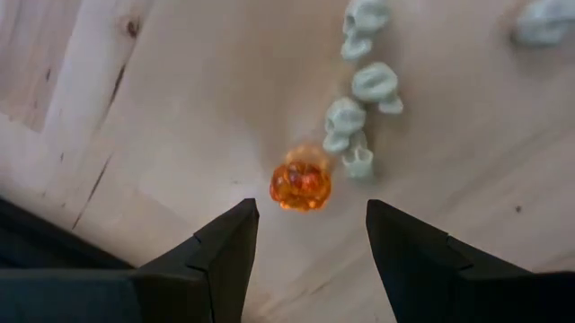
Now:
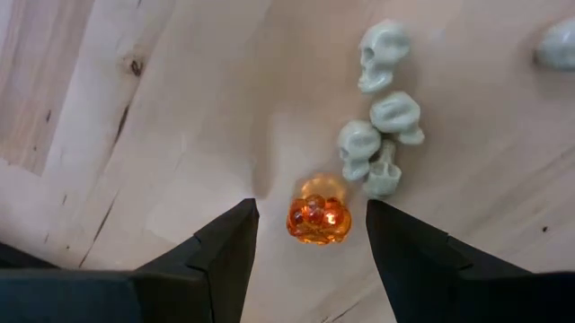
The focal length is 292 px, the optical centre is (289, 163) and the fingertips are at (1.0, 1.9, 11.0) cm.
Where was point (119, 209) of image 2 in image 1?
[114, 168]
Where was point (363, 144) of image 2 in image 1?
[350, 120]
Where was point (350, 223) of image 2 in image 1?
[329, 189]
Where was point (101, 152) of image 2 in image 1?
[97, 112]
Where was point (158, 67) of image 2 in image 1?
[153, 32]
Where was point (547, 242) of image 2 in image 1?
[519, 221]
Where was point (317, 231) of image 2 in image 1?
[298, 196]
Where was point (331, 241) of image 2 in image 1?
[311, 208]
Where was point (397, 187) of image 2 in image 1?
[371, 169]
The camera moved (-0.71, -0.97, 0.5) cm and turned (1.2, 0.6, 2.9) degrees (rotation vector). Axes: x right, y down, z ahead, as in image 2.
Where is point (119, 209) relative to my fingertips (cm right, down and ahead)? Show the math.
Match in image 1: (114, 168)
Lens distortion: small
With the camera's turn undone = (114, 168) rotated by (-1.2, -0.6, -2.9) degrees = (110, 183)
Shift in y = 183 − 209 = -26 px
Pixels from centre = 183 − 163 = 20 px
Depth = (focal length × move down − pixels from centre × move ahead) / shift = (292 × (-0.97) − 20 × 0.5) / (-26) = (-283.24 − 10) / (-26) = -293.24 / (-26) = 11.3 cm
Right of the camera = (x − centre x) × depth / focal length = (119 − 289) × 11.3 / 292 = -6.6 cm
Down from the camera = (y − centre y) × depth / focal length = (209 − 163) × 11.3 / 292 = 1.8 cm
From the fingertips = (right, down, depth) − fingertips = (-6.6, 1.8, 11.3) − (1.0, 1.9, 11.0) = (-7.6, -0.1, 0.3) cm
Is that point where the fingertips would close? no
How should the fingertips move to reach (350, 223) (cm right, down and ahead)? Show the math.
Match in image 1: (329, 189)
Lens distortion: small
With the camera's turn undone = (329, 189) rotated by (-1.2, -0.6, -2.9) degrees = (327, 193)
Shift in y = 193 − 223 = -30 px
Pixels from centre = 193 − 163 = 30 px
Depth = (focal length × move down − pixels from centre × move ahead) / shift = (292 × (-0.97) − 30 × 0.5) / (-30) = (-283.24 − 15) / (-30) = -298.24 / (-30) = 9.9 cm
Right of the camera = (x − centre x) × depth / focal length = (350 − 289) × 9.9 / 292 = 2.1 cm
Down from the camera = (y − centre y) × depth / focal length = (223 − 163) × 9.9 / 292 = 2.0 cm
From the fingertips = (right, down, depth) − fingertips = (2.1, 2.0, 9.9) − (1.0, 1.9, 11.0) = (1.1, 0.1, -1.1) cm
Is that point where the fingertips would close? yes
